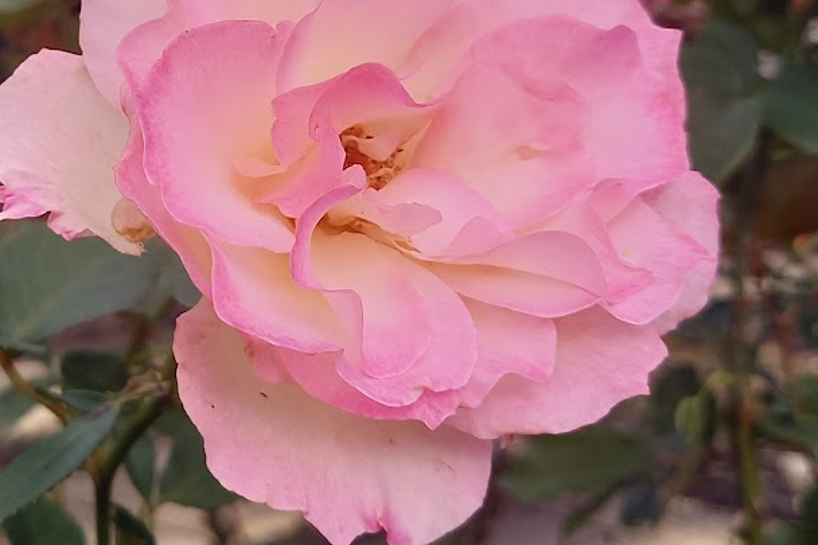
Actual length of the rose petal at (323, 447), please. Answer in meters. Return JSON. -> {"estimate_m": 0.044}
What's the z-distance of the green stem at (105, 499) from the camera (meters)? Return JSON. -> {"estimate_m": 0.274}
